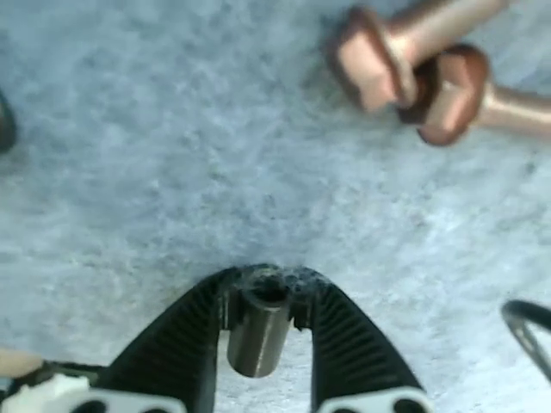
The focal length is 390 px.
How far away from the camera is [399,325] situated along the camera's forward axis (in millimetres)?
145

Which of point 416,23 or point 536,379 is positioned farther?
point 536,379

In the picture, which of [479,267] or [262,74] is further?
[479,267]

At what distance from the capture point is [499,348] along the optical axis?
0.171 m

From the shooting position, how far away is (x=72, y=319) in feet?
0.377

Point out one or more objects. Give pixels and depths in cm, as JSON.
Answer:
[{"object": "dark sleeve", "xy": [250, 343], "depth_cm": 11.2}]

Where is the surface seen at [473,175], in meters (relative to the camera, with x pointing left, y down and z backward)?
(-0.049, -0.008, -0.102)

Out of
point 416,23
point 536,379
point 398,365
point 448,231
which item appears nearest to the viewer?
point 416,23

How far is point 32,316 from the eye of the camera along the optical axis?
0.111 m

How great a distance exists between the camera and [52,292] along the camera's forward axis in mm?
106

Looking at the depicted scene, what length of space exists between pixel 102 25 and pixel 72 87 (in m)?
0.013

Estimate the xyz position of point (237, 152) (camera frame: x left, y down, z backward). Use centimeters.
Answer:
(1.1, -1.2, -8.6)

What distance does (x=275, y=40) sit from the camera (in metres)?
0.072

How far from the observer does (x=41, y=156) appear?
0.080 meters

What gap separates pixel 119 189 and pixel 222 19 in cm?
4.4

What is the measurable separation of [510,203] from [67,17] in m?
0.114

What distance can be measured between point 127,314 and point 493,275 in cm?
12.0

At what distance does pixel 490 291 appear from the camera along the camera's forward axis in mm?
139
